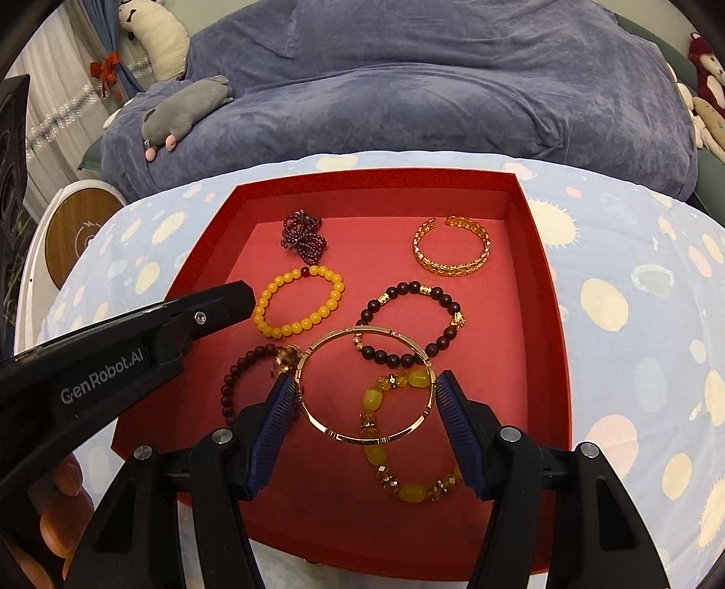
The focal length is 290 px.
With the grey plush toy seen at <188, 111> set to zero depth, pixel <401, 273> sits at -21.8 inches.
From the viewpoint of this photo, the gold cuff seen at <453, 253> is 8.1 inches away.
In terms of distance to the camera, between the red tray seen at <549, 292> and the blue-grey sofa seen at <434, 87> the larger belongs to the blue-grey sofa.
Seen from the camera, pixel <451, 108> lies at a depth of 22.5 inches.
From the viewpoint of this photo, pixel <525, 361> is 5.9 inches away.
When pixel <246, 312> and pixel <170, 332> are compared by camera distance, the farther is pixel <246, 312>.
